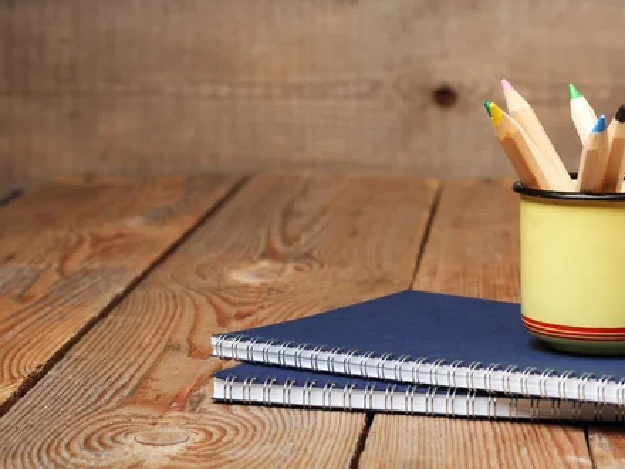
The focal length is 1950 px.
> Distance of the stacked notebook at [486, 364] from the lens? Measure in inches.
Roughly 34.5 in from the viewpoint.
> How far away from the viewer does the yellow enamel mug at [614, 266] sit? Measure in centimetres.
Around 89.0 cm.
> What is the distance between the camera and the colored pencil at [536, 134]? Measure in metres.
0.905 m or so.
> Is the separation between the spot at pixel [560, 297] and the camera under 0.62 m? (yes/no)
no
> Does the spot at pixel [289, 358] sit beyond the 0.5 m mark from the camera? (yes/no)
yes
